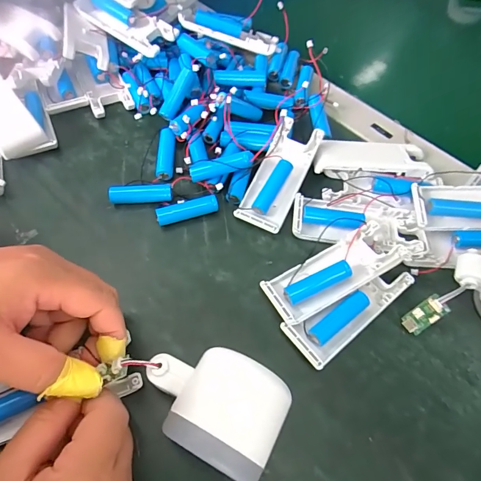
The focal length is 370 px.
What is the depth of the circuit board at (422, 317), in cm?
26.9
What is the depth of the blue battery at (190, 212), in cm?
30.5
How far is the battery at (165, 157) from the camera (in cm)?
32.8
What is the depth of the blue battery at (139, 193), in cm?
30.7
